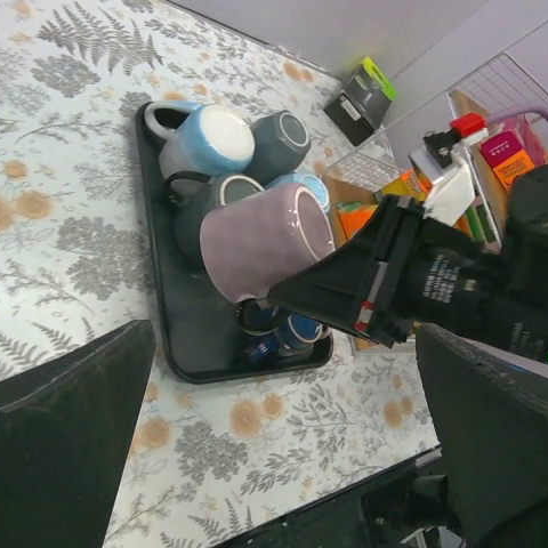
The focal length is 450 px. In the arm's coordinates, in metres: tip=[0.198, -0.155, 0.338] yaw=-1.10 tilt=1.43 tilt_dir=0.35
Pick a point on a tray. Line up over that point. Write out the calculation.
Tray: at (176, 325)
Spot straight below the gripper: (29, 441)
Gap right in the image ~ 0.110 m
Gap up in the image ~ 0.130 m
Image right, in the arm's axes = (cos(yaw), sin(yaw)) = (cos(-1.10), sin(-1.10)) = (0.454, -0.891)
Image up, in the arm's axes = (-sin(yaw), cos(yaw)) = (0.891, 0.454)
Move = gap right * image right + gap up * image up = 0.110 * (0.454, -0.891) + 0.130 * (0.891, 0.454) = (0.166, -0.039) m
New position = tip + move = (0.198, -0.155) + (0.166, -0.039) = (0.364, -0.194) m
Length of the move = sqrt(0.166**2 + (-0.039)**2) = 0.171 m
Lined up before moving (within 0.02 m)? 0.171 >= 0.02, so no
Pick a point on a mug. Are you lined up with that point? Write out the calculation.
Mug: at (260, 242)
Spot straight below the gripper: (29, 441)
Gap right in the image ~ 0.079 m
Gap up in the image ~ 0.131 m
Image right, in the arm's axes = (cos(yaw), sin(yaw)) = (cos(-1.10), sin(-1.10)) = (0.454, -0.891)
Image up, in the arm's axes = (-sin(yaw), cos(yaw)) = (0.891, 0.454)
Move = gap right * image right + gap up * image up = 0.079 * (0.454, -0.891) + 0.131 * (0.891, 0.454) = (0.153, -0.011) m
New position = tip + move = (0.198, -0.155) + (0.153, -0.011) = (0.351, -0.166) m
Length of the move = sqrt(0.153**2 + (-0.011)**2) = 0.153 m
Lined up (within 0.02 m)? 0.153 >= 0.02, so no
